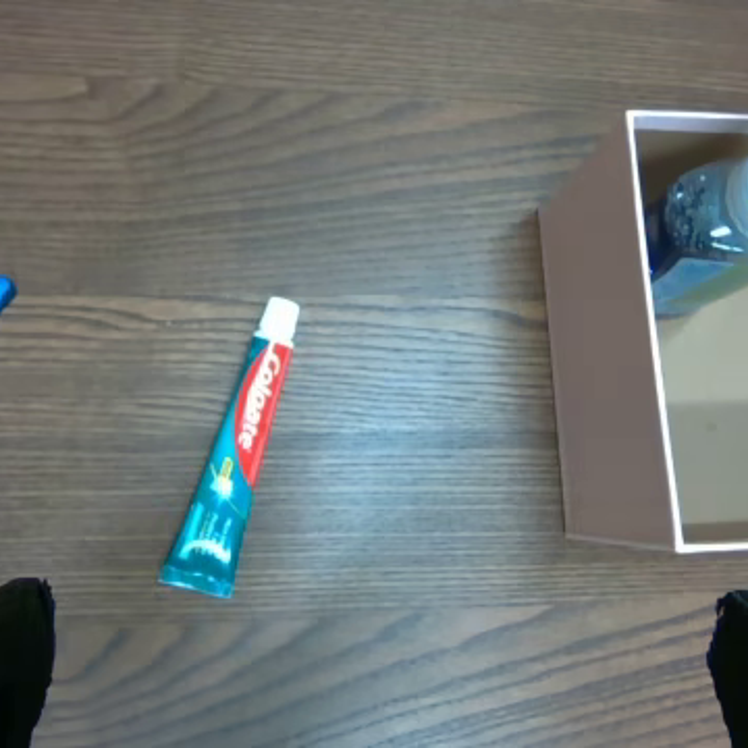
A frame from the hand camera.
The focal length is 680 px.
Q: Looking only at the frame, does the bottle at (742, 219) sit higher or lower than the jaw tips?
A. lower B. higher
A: B. higher
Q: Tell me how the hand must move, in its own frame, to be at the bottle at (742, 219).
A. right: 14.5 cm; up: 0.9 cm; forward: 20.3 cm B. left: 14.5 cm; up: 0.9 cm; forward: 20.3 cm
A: A. right: 14.5 cm; up: 0.9 cm; forward: 20.3 cm
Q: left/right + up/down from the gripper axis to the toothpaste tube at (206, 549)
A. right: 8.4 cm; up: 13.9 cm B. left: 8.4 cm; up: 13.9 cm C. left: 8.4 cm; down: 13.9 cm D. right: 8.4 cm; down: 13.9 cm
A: C. left: 8.4 cm; down: 13.9 cm
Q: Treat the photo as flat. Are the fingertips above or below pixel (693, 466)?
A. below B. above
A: A. below
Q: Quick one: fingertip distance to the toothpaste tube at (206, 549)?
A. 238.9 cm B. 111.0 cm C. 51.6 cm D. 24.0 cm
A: D. 24.0 cm
